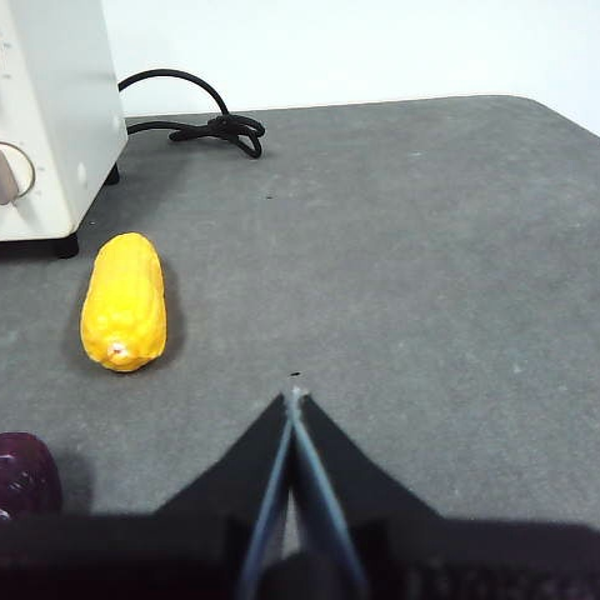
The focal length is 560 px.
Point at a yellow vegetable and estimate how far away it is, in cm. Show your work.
Position in the image: (121, 328)
Endpoints: (85, 301), (164, 301)
Apparent size = 164 - 85 = 79 px
Physical size: about 4.3 cm
Distance = focal length * physical size / apparent size = 560 * 4.3 / 79 = 30.5 cm
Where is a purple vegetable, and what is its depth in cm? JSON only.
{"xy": [5, 478], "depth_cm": 21.0}
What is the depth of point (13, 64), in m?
0.333
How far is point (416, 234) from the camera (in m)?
0.450
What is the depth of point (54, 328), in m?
0.355
